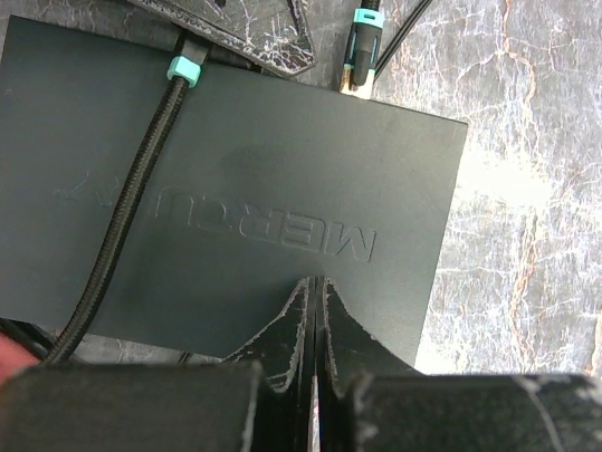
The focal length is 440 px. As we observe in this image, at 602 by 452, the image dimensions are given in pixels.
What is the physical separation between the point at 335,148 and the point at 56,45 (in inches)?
3.86

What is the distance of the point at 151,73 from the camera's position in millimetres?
148

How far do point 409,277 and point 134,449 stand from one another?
0.437 ft

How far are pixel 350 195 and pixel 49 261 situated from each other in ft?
0.339

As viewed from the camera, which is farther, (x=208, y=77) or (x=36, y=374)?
(x=208, y=77)

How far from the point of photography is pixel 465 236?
0.600ft

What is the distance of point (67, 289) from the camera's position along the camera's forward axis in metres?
0.148

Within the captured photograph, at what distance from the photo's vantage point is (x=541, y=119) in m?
0.182

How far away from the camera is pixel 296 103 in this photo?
15.1 centimetres

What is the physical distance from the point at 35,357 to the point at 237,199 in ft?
0.340

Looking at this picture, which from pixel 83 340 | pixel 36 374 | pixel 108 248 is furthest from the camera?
pixel 83 340

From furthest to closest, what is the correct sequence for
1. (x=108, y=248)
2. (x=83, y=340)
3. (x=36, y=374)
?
(x=83, y=340) → (x=108, y=248) → (x=36, y=374)

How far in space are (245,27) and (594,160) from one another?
157mm

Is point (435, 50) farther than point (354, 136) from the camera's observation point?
Yes

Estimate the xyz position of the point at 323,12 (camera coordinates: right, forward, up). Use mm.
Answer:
(9, 176, 86)

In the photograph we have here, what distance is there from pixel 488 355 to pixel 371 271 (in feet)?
0.252

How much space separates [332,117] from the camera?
15.1cm

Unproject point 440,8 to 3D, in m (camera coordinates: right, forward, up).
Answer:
(0.058, 0.178, 0.090)

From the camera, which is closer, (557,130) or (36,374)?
(36,374)

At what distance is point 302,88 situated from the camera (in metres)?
0.151

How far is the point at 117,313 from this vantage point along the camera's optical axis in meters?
0.150

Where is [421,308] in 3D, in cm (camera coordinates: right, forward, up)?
(4.3, 15.4, -3.0)

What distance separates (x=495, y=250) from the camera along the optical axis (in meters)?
0.184
